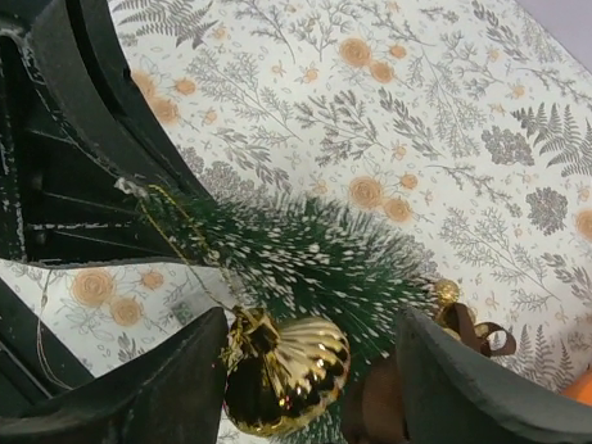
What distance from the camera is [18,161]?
0.475 feet

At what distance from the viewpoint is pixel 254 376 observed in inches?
5.55

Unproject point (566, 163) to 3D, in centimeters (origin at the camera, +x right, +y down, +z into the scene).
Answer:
(34.4, -7.4, 62.9)

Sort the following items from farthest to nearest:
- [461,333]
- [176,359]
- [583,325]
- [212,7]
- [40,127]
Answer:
1. [212,7]
2. [583,325]
3. [461,333]
4. [40,127]
5. [176,359]

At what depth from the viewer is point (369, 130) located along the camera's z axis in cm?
59.7

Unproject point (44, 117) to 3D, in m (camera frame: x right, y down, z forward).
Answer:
(-0.068, -0.028, 0.140)

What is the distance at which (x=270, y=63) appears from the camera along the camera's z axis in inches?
23.75

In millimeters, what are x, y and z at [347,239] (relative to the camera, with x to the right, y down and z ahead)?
(17, 6, 166)

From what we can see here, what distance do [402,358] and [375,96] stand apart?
0.514 m

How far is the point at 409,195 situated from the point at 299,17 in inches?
10.13

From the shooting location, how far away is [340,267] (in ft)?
0.523

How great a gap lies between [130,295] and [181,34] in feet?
1.006

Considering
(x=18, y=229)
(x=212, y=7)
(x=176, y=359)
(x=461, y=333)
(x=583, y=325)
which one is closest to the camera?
(x=176, y=359)

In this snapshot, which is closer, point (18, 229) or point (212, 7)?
point (18, 229)

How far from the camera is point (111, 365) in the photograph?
1.561 feet

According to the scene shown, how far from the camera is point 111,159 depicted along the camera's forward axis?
0.155 meters

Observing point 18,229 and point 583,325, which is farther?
point 583,325

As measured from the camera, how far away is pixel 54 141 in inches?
5.75

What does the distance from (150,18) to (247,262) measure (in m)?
0.537

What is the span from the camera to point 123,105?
0.169 m

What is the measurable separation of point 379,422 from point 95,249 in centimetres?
12.3

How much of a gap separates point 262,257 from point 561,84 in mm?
664

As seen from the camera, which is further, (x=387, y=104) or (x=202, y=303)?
(x=387, y=104)
